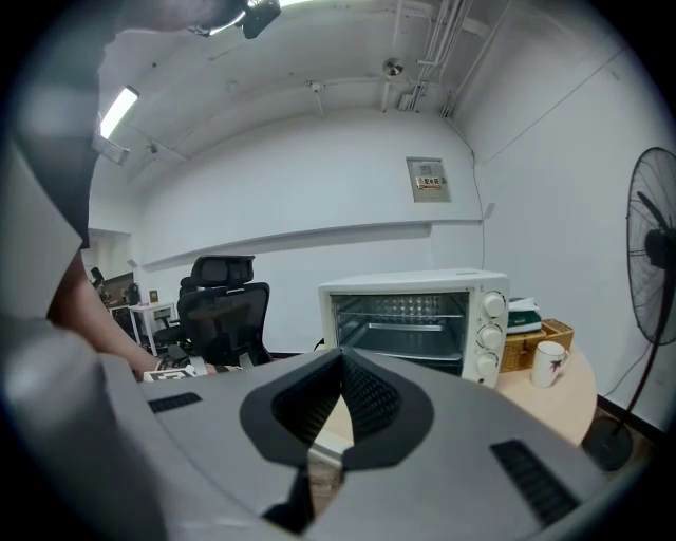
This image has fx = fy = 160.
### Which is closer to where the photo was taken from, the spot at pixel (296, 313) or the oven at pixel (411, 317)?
the oven at pixel (411, 317)

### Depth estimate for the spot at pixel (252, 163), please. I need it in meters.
1.628m

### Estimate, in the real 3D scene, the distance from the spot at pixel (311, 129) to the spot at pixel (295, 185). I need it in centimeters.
81.1cm

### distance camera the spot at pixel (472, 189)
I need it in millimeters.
1450mm

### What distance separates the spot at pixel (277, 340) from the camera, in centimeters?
178.7cm

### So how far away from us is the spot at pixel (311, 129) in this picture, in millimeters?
1567mm

